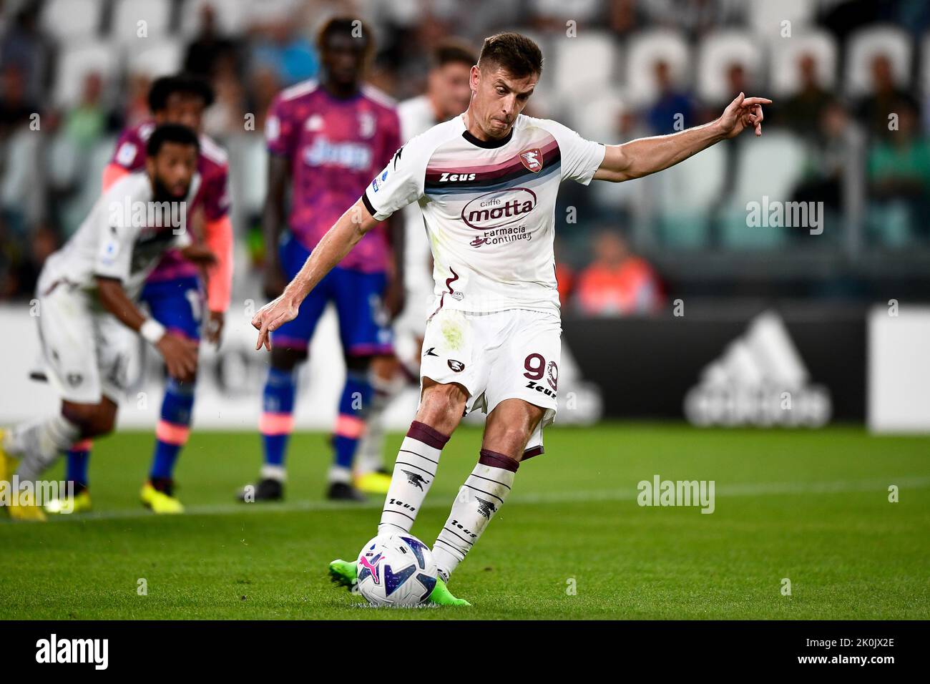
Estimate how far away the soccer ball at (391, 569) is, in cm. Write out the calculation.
Opposite edges: (356, 568), (437, 568)
Actual span ≈ 28.9 cm
Span in pixels = 437 - 356 = 81 px
Focal length ≈ 1450 px
Depth = focal length · actual span / span in pixels = 1450 · 28.9 / 81 = 517.3 cm
